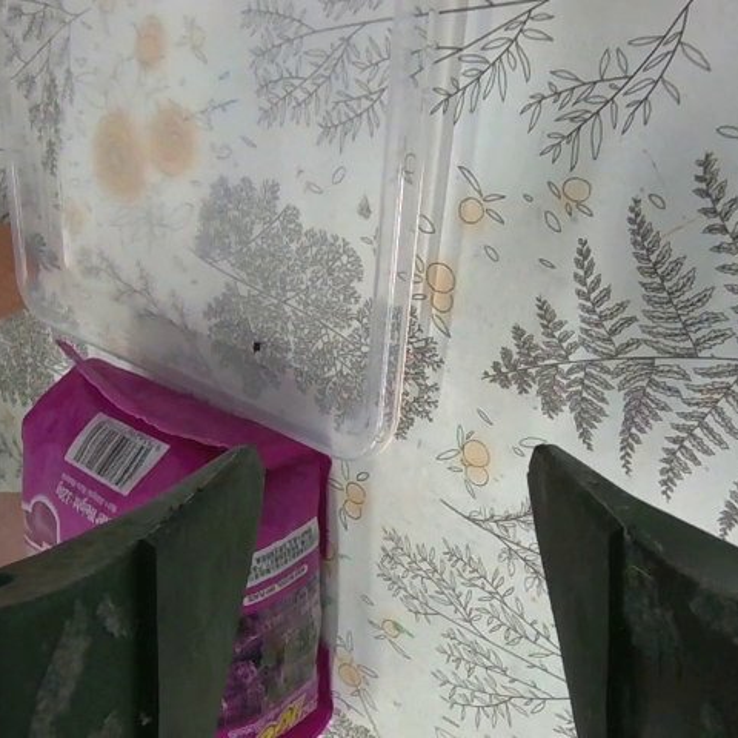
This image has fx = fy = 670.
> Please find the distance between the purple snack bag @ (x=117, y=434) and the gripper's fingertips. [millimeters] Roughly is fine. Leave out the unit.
154
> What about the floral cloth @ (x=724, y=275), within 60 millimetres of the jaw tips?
nope
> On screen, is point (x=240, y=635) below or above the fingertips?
below
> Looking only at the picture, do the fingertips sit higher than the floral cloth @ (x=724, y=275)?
nope
